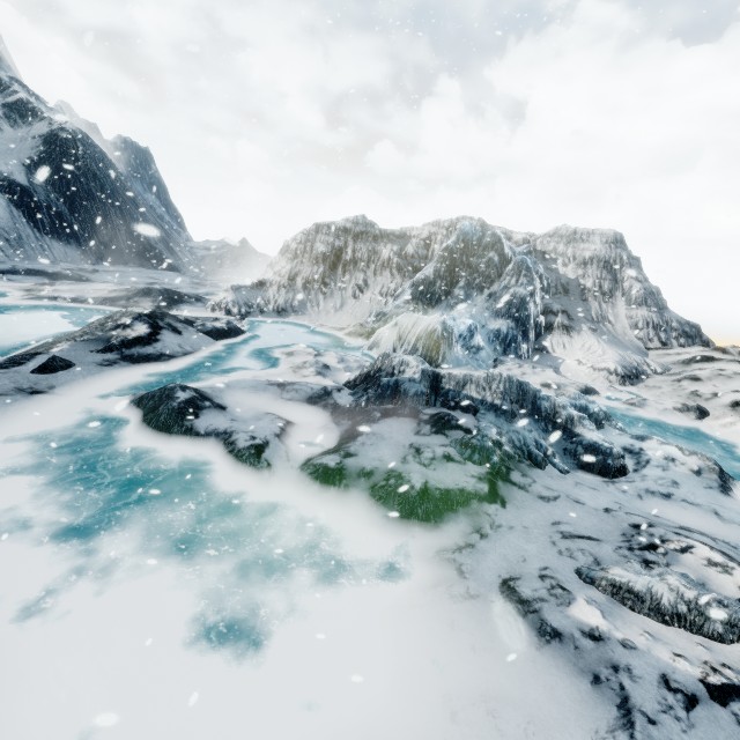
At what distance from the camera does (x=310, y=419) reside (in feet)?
22.2

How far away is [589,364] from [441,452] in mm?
9898

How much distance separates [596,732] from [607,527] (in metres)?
2.41

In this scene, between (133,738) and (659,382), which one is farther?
(659,382)

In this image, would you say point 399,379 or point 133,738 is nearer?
point 133,738

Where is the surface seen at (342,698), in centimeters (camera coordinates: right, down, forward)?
(-20, 238, 267)

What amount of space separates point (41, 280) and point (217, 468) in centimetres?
2028

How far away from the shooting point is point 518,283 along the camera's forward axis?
50.5ft

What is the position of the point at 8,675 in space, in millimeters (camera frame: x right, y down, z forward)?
(-2504, 2120, 2564)

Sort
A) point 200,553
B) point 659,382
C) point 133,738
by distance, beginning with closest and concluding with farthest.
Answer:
point 133,738 → point 200,553 → point 659,382

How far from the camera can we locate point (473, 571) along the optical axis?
11.8 ft

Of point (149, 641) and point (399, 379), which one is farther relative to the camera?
point (399, 379)

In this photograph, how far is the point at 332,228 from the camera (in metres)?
19.6

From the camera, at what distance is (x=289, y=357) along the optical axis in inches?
404

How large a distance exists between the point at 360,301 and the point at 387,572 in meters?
15.2

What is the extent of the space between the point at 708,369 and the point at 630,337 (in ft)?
14.2

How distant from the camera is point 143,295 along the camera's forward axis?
51.7 feet

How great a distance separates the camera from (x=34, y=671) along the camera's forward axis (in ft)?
8.60

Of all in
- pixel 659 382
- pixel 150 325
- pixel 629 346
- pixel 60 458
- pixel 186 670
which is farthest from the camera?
pixel 629 346

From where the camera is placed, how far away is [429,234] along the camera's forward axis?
20.9m

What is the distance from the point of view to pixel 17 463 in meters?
4.80

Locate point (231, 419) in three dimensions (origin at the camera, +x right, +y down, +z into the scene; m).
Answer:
(-2.28, 0.81, 6.12)

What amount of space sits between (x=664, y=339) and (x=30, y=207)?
126 feet
